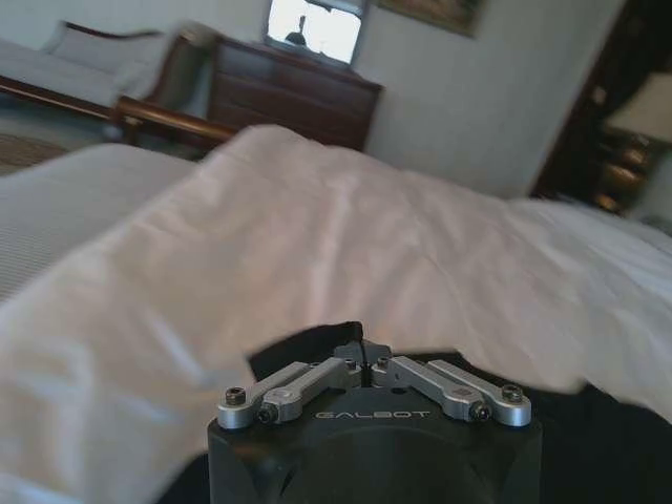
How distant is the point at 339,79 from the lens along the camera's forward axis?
2.78 metres

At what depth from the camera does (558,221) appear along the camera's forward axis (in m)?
1.43

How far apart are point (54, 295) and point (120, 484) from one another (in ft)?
0.54

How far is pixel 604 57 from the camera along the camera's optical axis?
10.161 feet

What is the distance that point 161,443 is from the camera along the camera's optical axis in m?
0.28

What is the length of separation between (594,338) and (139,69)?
2894mm

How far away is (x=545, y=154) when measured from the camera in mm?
3503

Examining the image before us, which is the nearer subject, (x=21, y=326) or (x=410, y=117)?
(x=21, y=326)

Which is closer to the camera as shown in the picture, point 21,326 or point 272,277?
point 21,326

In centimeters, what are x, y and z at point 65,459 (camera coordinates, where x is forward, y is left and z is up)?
(23.0, 15.3, -11.3)

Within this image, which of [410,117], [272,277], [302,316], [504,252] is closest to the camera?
[302,316]

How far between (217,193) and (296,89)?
2.37 m

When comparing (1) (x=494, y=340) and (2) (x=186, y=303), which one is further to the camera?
(1) (x=494, y=340)

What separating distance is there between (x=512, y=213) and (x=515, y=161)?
247.2cm

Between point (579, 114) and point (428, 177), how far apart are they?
8.164ft

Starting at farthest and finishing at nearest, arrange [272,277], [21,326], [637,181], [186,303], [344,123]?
[344,123]
[637,181]
[272,277]
[186,303]
[21,326]

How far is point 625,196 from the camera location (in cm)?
230.1

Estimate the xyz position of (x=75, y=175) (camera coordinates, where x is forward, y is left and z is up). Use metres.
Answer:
(1.061, 0.679, 0.212)

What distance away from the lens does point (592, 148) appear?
327.6 centimetres

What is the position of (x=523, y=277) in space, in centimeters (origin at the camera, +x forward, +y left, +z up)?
(80.1, -35.8, -3.8)

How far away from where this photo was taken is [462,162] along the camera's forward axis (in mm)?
3525

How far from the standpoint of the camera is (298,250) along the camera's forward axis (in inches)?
24.30

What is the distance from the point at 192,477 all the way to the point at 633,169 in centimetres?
268.1
